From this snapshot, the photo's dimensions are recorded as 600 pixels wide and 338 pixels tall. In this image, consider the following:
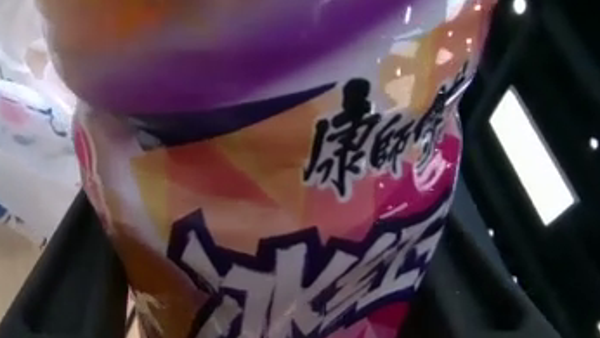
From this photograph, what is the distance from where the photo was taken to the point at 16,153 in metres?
0.19

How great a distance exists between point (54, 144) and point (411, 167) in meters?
0.16

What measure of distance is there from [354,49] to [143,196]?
0.107 ft

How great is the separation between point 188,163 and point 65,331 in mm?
31

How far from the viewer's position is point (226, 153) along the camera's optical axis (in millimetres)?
68

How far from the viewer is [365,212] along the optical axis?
7.5 centimetres

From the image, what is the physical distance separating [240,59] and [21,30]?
35.7 cm

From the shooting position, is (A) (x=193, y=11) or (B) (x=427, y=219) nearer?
(A) (x=193, y=11)

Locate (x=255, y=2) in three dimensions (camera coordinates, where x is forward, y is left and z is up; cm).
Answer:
(5.8, 0.5, 1.7)

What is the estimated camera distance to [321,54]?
0.06 m

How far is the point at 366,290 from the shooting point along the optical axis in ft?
0.27

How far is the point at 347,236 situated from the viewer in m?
0.08

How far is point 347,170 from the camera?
2.79 inches

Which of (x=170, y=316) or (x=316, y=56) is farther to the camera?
(x=170, y=316)

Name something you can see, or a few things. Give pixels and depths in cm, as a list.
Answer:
- bottle (266,201): 7.1 cm

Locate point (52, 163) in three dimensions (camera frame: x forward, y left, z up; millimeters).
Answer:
(202, 93, 2)

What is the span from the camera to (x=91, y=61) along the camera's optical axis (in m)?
0.06
